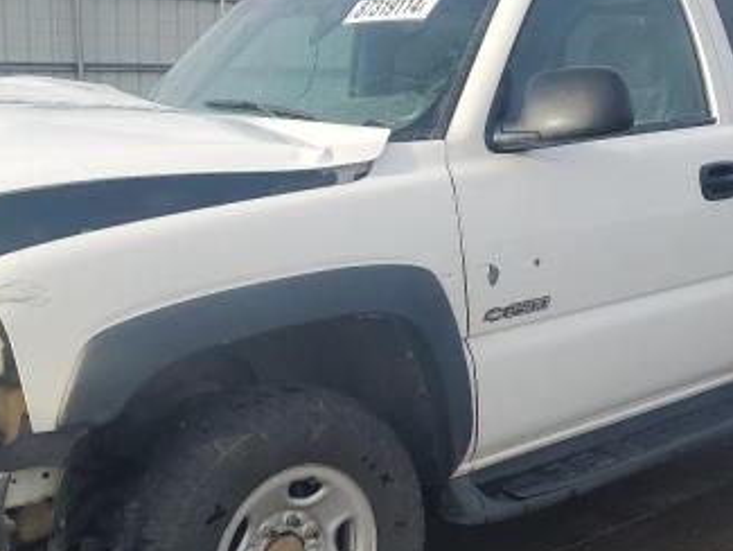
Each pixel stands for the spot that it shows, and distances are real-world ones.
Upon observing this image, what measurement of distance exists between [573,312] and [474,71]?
74cm

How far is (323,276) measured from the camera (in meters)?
2.82

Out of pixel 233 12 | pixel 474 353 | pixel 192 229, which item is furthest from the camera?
pixel 233 12

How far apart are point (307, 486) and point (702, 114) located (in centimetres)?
190

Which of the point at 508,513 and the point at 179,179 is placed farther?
the point at 508,513

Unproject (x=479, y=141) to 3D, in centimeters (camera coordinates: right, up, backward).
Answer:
(31, 36, -322)

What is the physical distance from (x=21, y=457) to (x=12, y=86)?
1.71m

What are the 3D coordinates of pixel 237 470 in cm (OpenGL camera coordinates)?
(-30, -45, -272)

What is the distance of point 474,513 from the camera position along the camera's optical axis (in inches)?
127

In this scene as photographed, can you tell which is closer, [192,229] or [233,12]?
[192,229]

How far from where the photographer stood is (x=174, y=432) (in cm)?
276

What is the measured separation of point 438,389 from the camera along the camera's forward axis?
3.13 meters

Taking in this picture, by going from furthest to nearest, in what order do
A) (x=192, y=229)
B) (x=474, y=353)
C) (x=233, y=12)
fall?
(x=233, y=12) → (x=474, y=353) → (x=192, y=229)

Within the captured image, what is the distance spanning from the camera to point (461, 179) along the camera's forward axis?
3144 mm

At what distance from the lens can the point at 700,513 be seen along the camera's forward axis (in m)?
4.43

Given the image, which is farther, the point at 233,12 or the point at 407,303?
the point at 233,12

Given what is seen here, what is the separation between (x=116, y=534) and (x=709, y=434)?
210cm

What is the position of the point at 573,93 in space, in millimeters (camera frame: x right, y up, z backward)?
(542, 473, -3114)

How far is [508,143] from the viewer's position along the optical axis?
3.25 m

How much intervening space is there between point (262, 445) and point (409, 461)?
0.49 meters

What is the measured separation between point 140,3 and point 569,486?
54.3ft

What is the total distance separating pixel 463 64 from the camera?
3344mm

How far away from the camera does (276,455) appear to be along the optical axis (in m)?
2.77
